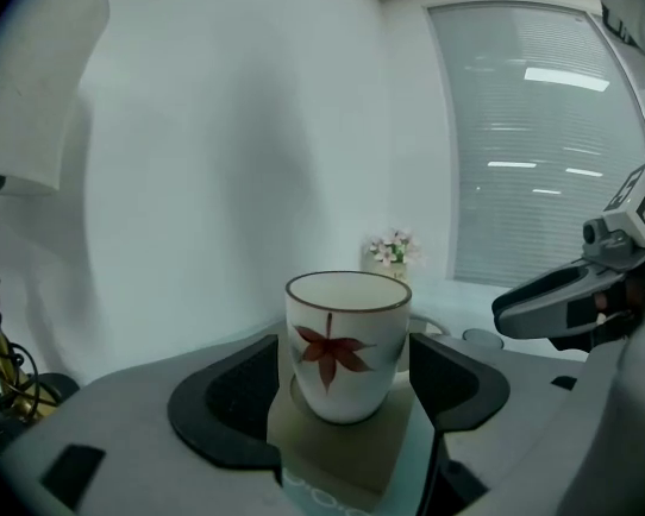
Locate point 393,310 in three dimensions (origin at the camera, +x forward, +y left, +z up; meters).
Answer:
(0.071, -0.030, -0.023)

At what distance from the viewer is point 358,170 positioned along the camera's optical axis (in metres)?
0.52

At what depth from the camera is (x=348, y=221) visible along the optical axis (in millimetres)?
511

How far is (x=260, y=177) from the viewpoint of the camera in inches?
11.27

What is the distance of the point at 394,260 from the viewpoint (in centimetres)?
49.6

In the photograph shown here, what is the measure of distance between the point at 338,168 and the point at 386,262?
0.982ft

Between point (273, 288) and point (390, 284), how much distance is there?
27.5 centimetres

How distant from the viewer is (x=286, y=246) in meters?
0.35

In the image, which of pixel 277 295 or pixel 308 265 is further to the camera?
pixel 308 265

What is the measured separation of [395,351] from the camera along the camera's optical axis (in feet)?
0.27

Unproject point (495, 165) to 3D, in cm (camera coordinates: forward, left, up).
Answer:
(45.5, -65.7, 35.5)

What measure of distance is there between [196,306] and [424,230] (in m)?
0.75

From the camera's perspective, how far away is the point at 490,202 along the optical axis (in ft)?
1.62

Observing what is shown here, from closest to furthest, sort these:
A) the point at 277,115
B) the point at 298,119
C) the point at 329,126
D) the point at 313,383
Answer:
the point at 313,383 → the point at 277,115 → the point at 298,119 → the point at 329,126

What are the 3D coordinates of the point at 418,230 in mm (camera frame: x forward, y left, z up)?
(667, -391, 114)

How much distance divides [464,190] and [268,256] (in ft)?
2.41

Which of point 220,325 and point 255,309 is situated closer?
point 220,325

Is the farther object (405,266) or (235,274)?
(405,266)

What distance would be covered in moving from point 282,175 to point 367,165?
361mm

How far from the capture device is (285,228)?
34.4cm

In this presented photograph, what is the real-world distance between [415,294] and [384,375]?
465mm

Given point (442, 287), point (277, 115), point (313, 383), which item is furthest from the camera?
point (442, 287)

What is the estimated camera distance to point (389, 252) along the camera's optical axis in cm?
50.2
